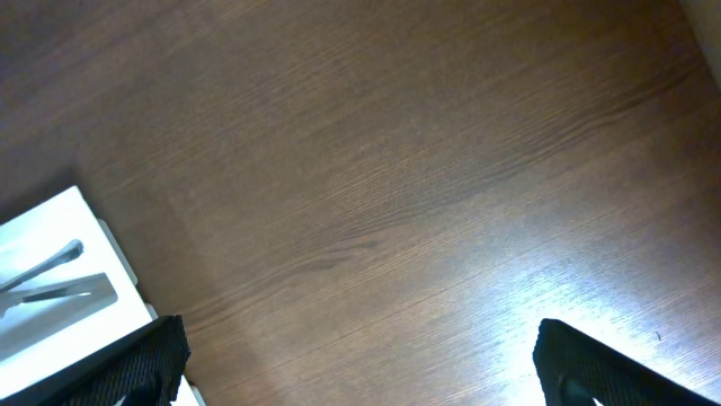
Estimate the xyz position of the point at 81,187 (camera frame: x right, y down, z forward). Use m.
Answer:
(-0.297, -0.015, 0.390)

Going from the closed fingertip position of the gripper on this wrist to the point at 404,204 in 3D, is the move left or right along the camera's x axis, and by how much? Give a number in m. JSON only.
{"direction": "right", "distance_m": 0.050}

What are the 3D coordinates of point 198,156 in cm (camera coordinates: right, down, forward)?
(-16.7, -4.8, 38.4)

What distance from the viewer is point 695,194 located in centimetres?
37.0

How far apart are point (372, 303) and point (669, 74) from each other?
381 mm

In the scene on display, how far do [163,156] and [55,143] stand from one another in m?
0.120

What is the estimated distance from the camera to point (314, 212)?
0.384 m

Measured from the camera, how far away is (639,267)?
0.376 m

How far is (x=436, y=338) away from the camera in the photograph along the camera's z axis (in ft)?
1.270

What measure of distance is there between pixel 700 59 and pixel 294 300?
47.9 cm

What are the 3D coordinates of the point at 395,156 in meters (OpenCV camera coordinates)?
(0.040, -0.047, 0.378)

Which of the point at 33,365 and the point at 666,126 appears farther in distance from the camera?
the point at 33,365

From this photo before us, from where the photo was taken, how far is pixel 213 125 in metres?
0.382

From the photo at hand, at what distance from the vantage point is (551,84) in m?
0.369

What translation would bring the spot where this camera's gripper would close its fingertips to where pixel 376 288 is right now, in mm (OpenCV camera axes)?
(21, 56, 291)

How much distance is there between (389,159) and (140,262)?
0.289 meters

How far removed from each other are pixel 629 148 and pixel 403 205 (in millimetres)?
237

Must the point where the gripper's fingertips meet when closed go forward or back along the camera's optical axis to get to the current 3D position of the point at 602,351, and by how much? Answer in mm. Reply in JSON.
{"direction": "back", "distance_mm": 22}

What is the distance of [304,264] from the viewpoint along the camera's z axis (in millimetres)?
387

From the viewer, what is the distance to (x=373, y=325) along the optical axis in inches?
15.29

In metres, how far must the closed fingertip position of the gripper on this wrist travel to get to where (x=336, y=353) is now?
0.324

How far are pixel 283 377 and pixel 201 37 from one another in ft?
1.214

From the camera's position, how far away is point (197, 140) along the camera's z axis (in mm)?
384
